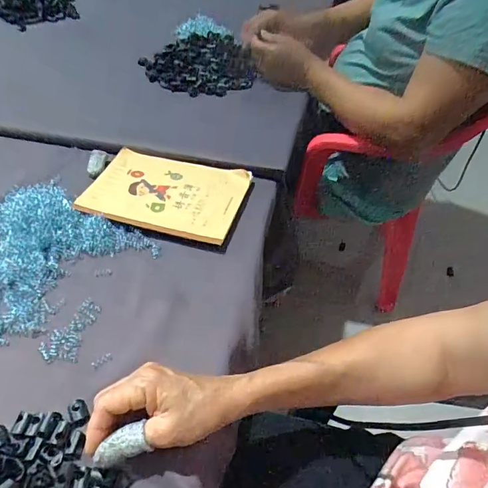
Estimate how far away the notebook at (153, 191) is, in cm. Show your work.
Endpoints: (95, 179), (238, 208)
True size: about 19.9 cm
Apparent size = sqrt((238 - 95)^2 + (208 - 179)^2) = 146 px
Focal length: about 410 px
Depth = focal length * true size / apparent size = 410 * 19.9 / 146 = 55.9 cm
